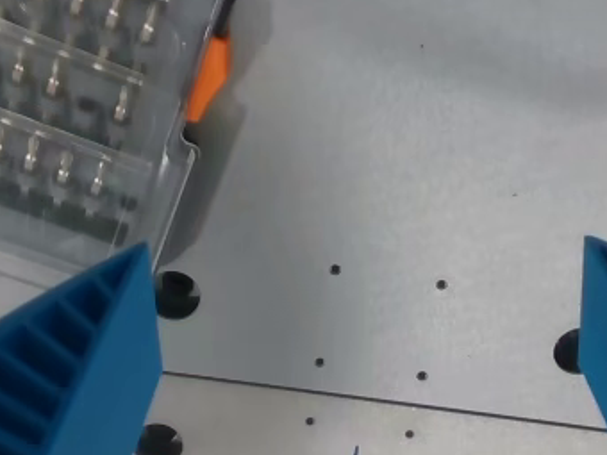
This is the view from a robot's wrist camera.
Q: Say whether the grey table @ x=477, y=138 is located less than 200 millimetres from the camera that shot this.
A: No
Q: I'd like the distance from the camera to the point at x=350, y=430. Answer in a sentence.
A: Along the camera's viewing axis, the point at x=350, y=430 is 384 millimetres out.
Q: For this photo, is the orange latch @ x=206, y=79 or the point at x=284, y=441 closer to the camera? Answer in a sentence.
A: Of the orange latch @ x=206, y=79 and the point at x=284, y=441, the camera is closer to the orange latch @ x=206, y=79.
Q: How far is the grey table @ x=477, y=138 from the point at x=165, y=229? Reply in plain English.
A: Straight-line distance, the grey table @ x=477, y=138 to the point at x=165, y=229: 102 millimetres.
